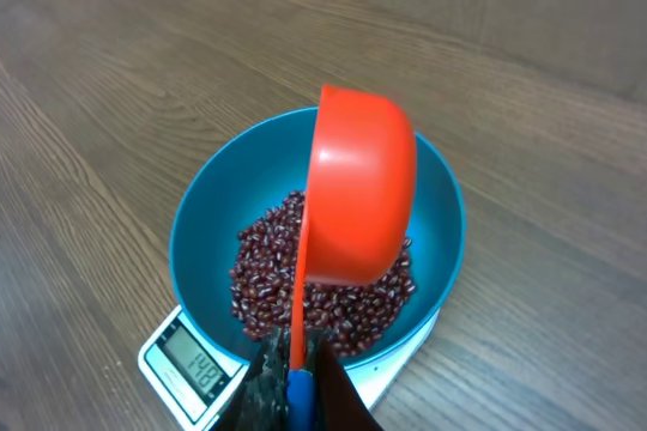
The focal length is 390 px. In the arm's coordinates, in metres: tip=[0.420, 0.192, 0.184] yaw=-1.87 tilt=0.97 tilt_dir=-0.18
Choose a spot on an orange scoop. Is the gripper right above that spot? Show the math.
Orange scoop: at (361, 199)
Where the gripper would land: (355, 411)
Error right in the picture ≈ 0.016 m
Error up in the picture ≈ 0.030 m
Picture right, in the arm's axes = (cos(yaw), sin(yaw)) = (cos(-1.87), sin(-1.87)) = (-0.295, -0.956)
Picture up, in the arm's axes = (-sin(yaw), cos(yaw)) = (0.956, -0.295)
Move = error right * picture right + error up * picture up = 0.016 * (-0.295, -0.956) + 0.030 * (0.956, -0.295) = (0.024, -0.024) m
Target = tip + move = (0.420, 0.192) + (0.024, -0.024) = (0.444, 0.168) m
Length of the move = sqrt(0.024^2 + (-0.024)^2) = 0.034 m
Lined up (within 0.02 m)? 0.034 >= 0.02, so no
